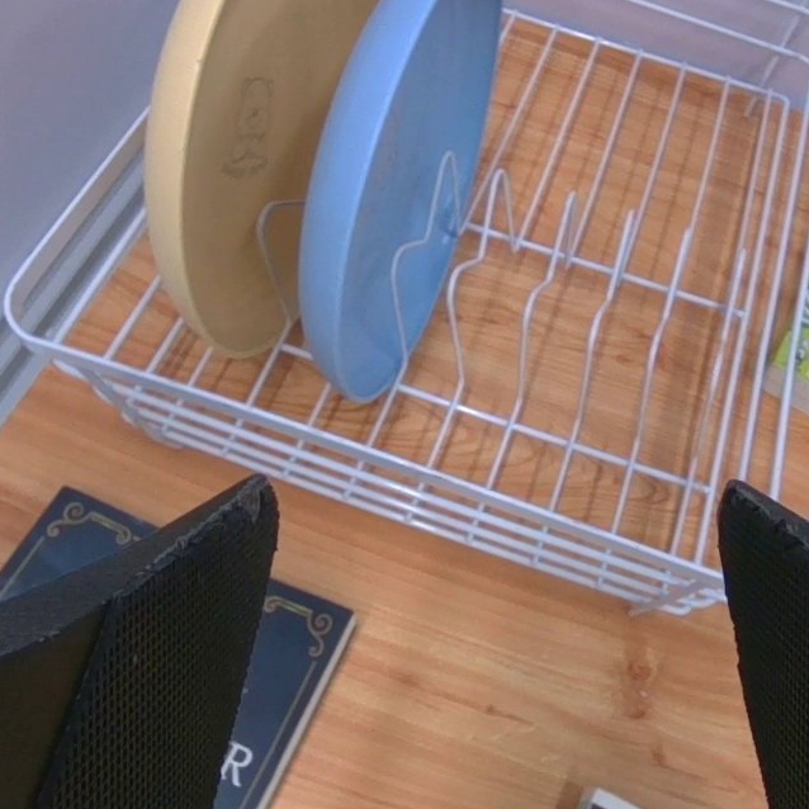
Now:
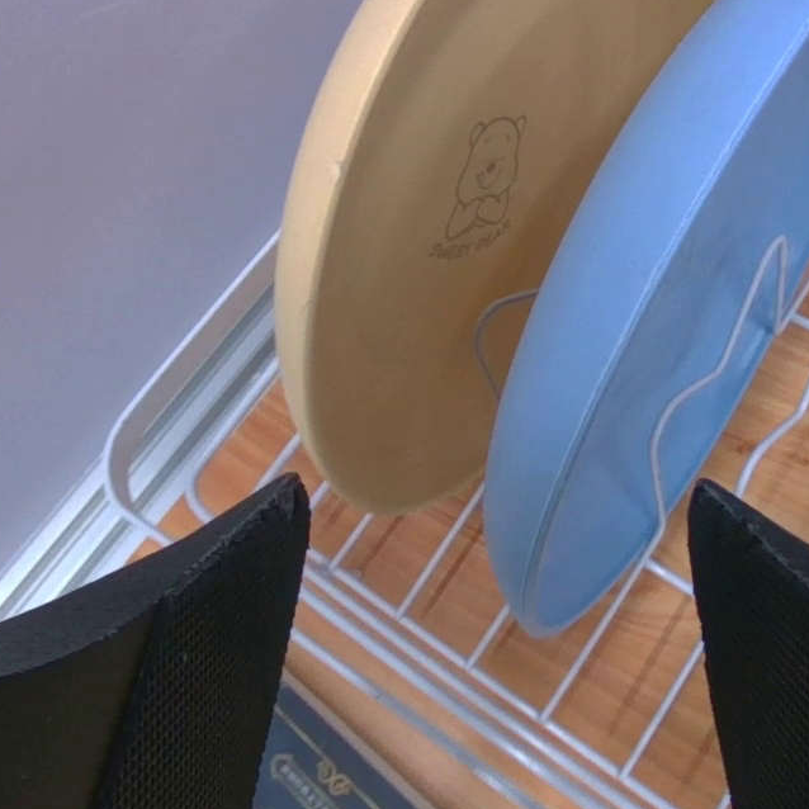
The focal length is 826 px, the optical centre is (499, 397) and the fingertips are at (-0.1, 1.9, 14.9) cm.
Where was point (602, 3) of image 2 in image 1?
[312, 13]
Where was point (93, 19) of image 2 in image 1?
out of view
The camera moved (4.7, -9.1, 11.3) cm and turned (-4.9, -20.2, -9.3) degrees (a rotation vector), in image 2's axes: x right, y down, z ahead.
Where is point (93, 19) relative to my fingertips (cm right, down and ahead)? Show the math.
In image 1: out of view, so can't triangulate
Depth: about 28.2 cm
Right of the camera: about -14.1 cm
Down from the camera: about -13.1 cm
Offset = (right, down, depth) - fingertips = (-14.1, -13.1, 28.2) - (-0.1, 1.9, 14.9) = (-14.0, -15.0, 13.3) cm
Between the fingers? no
